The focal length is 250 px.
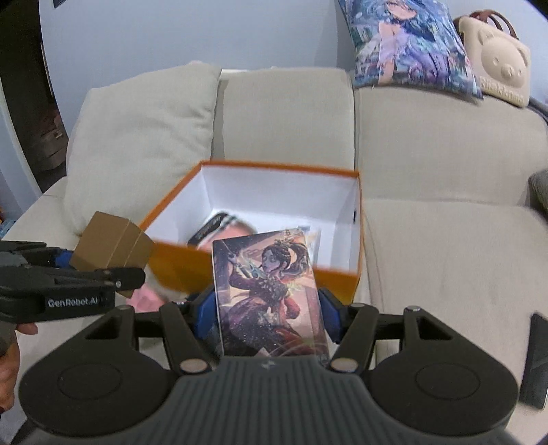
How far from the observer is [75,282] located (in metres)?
0.115

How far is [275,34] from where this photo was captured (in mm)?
581

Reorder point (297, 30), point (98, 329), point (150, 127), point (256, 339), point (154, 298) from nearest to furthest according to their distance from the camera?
point (98, 329) < point (256, 339) < point (154, 298) < point (150, 127) < point (297, 30)

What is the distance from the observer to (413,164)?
20.43 inches

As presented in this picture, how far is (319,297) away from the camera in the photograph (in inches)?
5.06

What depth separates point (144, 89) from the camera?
472mm

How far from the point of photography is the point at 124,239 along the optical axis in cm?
18.4

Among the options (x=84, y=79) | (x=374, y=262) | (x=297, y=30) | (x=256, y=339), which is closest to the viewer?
(x=256, y=339)

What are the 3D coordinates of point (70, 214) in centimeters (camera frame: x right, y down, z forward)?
(-52.0, -4.6, 52.1)

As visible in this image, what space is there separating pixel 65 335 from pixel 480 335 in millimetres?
695

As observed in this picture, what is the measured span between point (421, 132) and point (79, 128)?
0.870 m

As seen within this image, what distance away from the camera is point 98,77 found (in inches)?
28.34

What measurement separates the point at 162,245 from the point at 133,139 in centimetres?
30.8

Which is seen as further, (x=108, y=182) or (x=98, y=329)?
(x=108, y=182)

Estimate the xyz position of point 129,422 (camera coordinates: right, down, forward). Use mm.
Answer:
(-28, 37, 34)

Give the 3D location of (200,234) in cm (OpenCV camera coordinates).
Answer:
(-12.5, 0.4, 45.0)

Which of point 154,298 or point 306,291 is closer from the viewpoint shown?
point 306,291

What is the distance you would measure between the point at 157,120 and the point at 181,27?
43.9 centimetres

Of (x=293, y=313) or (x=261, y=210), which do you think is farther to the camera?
(x=261, y=210)

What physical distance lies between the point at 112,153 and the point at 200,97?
0.232m

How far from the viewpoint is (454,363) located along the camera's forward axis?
48 mm

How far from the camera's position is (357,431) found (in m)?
0.035

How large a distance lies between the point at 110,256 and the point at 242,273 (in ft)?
0.382
